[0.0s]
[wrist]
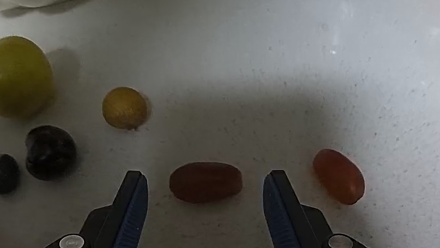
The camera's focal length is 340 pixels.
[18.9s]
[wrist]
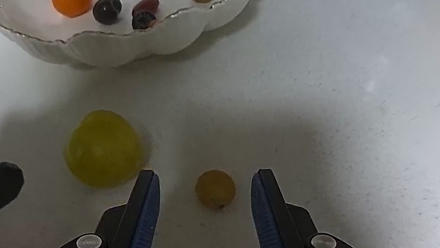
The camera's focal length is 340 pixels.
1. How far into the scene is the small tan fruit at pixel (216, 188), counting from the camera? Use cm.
18.1
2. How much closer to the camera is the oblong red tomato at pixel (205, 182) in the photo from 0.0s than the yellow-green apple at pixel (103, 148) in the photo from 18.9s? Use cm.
4.0
